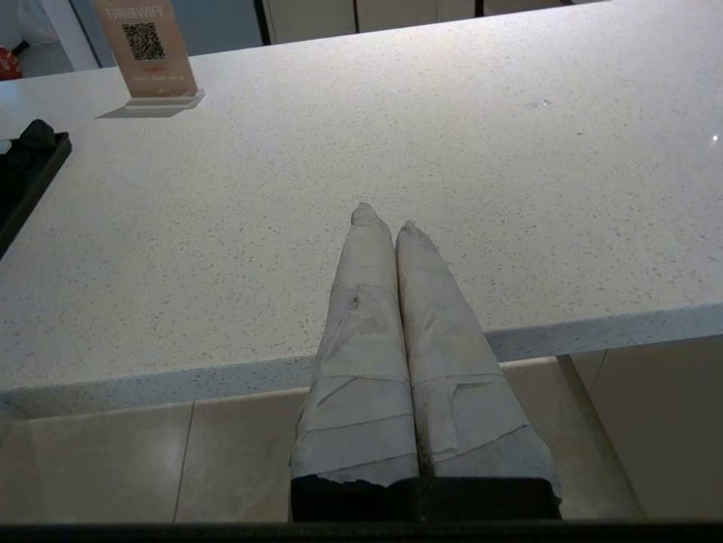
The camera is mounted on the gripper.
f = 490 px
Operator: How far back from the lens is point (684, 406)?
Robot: About 0.834 metres
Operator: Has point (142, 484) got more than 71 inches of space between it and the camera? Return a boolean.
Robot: False
